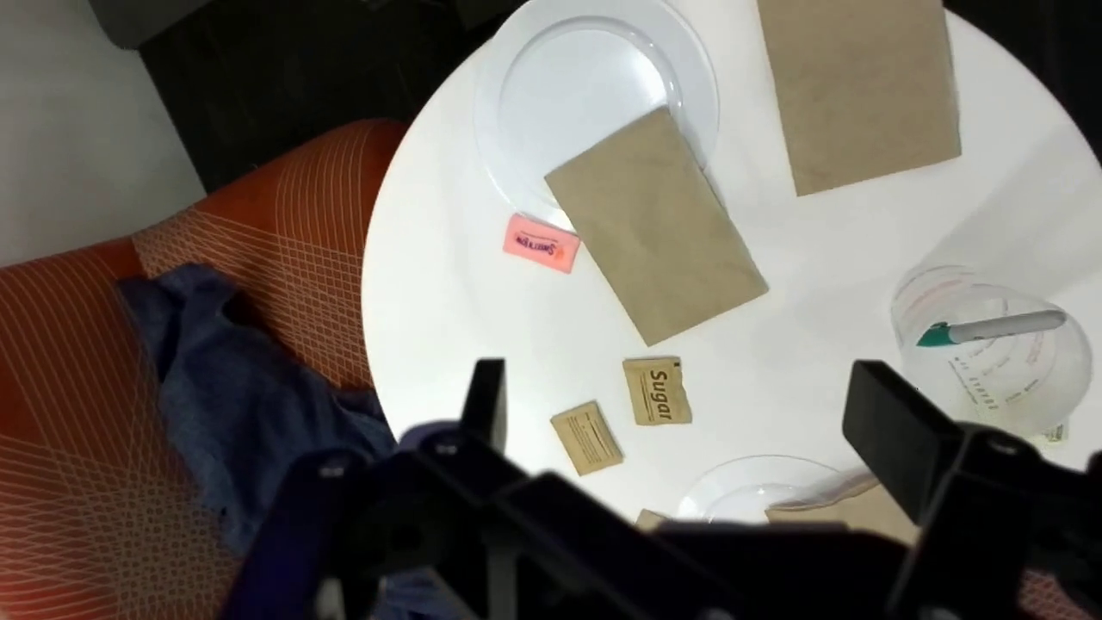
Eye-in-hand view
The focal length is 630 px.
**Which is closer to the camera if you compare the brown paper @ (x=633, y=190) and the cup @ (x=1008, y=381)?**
cup

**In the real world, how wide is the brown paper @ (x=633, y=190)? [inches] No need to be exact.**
4

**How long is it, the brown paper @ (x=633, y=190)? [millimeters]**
161

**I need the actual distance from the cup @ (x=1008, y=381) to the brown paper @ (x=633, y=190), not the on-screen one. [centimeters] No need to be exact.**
27

